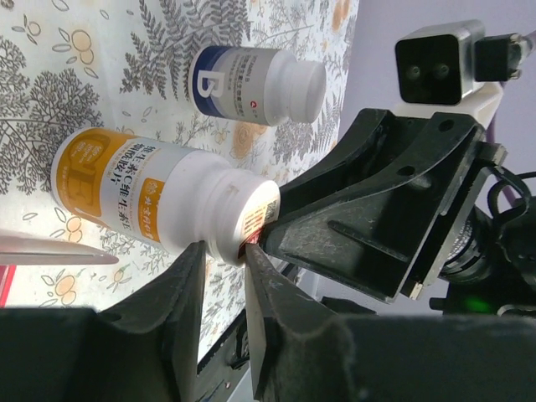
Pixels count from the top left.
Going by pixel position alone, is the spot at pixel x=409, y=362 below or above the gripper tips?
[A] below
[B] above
A
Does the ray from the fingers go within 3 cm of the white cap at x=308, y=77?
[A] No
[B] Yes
A
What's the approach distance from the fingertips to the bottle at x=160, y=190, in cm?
1.8 cm
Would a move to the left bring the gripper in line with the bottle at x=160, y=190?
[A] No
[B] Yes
B
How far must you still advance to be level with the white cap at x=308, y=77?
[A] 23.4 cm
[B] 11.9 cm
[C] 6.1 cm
B
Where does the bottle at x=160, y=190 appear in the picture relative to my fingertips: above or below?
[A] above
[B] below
A
